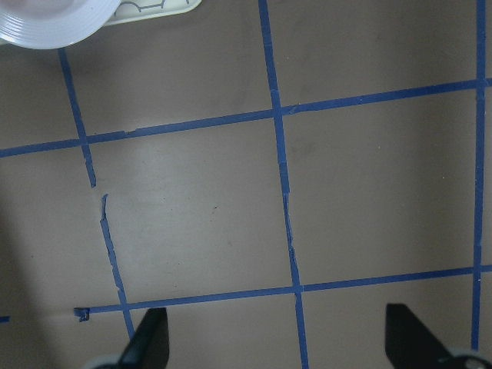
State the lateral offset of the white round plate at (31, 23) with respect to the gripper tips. Left by 25.6 centimetres
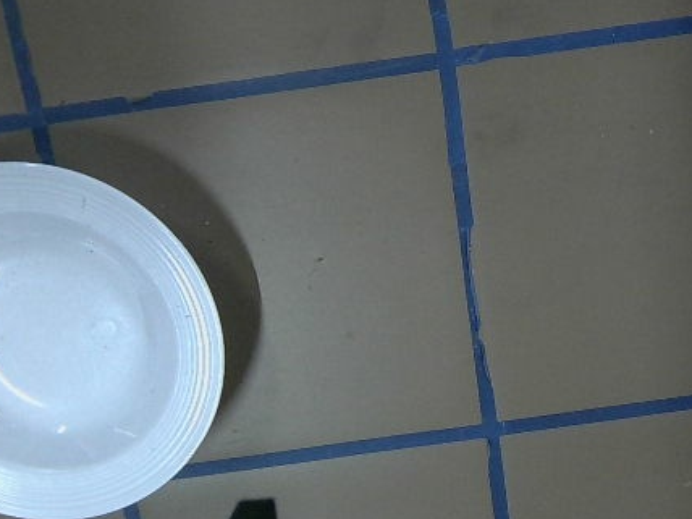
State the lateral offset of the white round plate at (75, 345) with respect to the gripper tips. Left by 24.5 centimetres
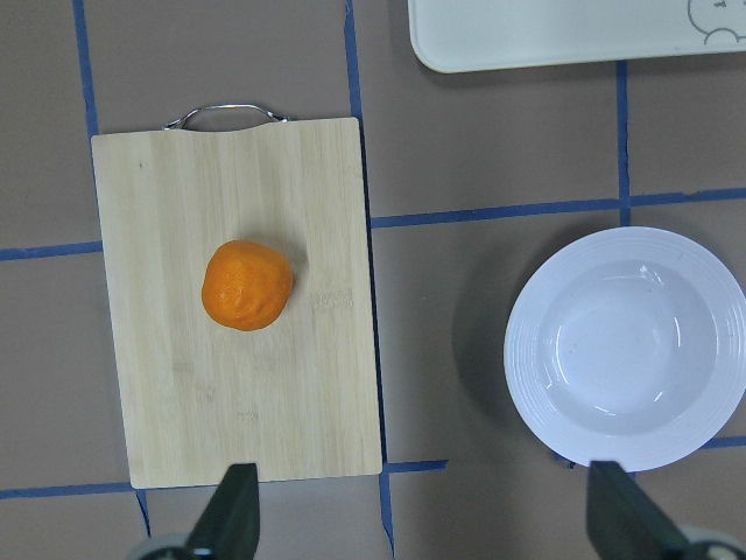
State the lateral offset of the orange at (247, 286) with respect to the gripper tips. Left by 11.5 centimetres
